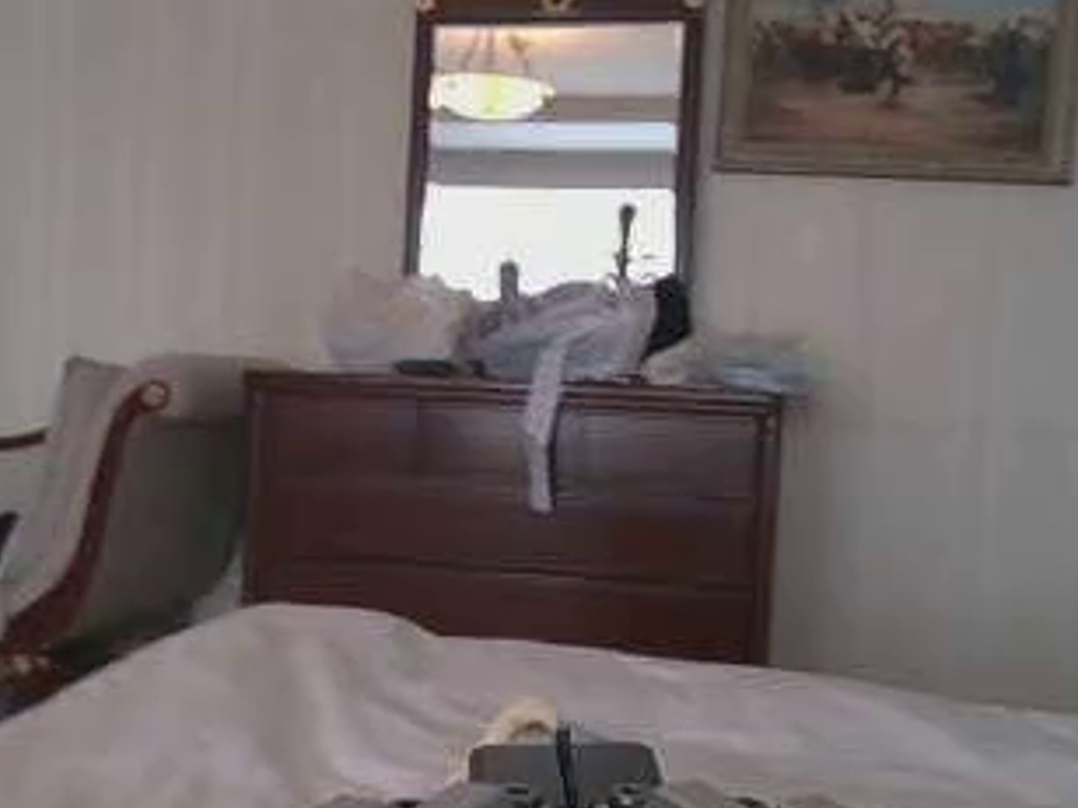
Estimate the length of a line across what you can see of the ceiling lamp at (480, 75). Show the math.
Actual span ≈ 23.2 cm
Edges: (435, 75), (530, 75)
Span in the image = 530 − 435 = 95 px
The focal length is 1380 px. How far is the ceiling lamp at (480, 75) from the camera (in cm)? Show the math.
Depth = focal length × actual span / span in the image = 1380 × 23.2 / 95 = 337.0 cm
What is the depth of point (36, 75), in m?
3.661
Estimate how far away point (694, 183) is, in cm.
325.2
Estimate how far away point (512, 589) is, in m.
2.930
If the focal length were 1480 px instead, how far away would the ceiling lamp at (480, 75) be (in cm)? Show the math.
Depth = focal length × actual span / span in the image = 1480 × 23.2 / 95 = 361.4 cm
